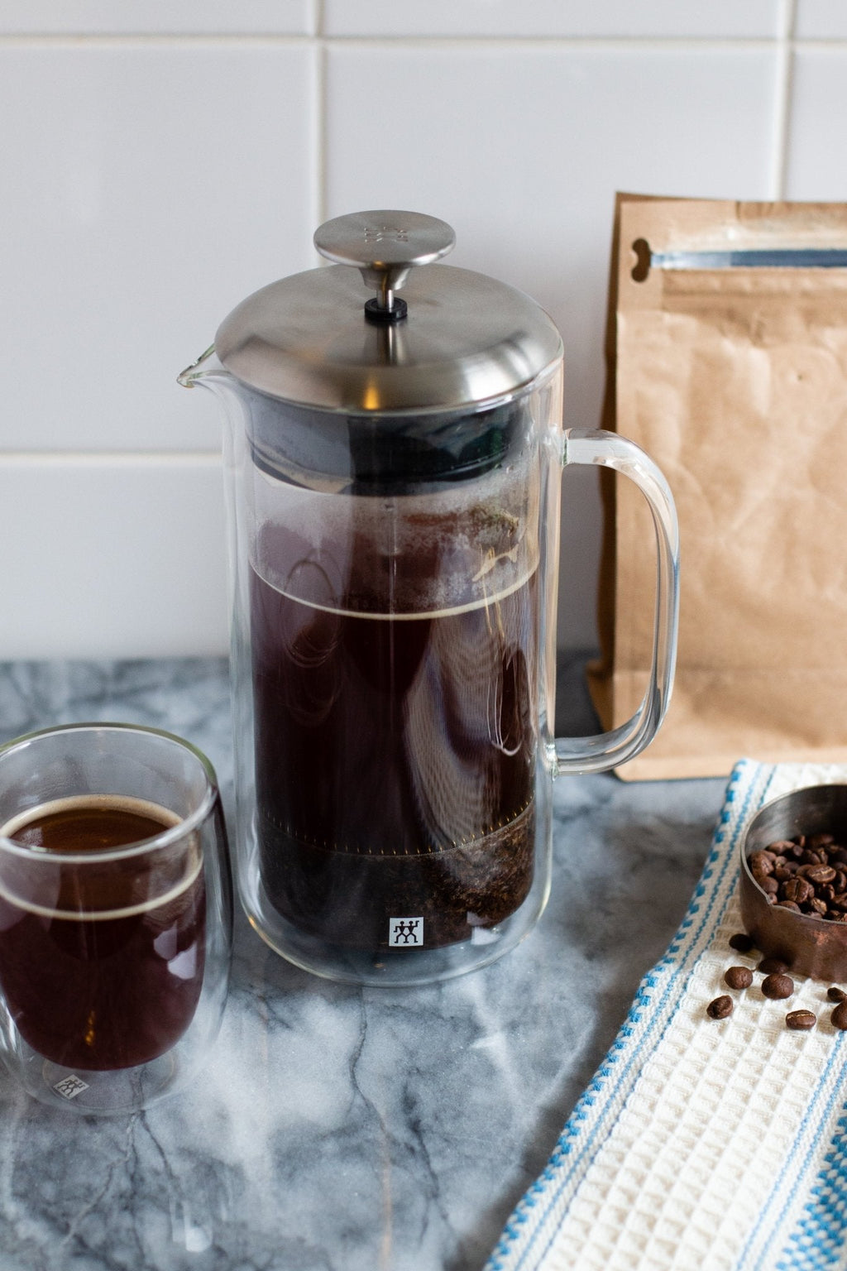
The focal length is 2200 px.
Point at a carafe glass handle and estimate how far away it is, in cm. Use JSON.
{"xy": [664, 604], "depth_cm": 70.2}
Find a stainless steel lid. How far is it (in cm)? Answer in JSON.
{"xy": [388, 328], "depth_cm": 61.4}
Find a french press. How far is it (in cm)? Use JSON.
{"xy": [401, 605], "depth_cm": 62.7}
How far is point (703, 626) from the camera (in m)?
0.791
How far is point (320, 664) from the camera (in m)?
0.641
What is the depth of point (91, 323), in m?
0.784
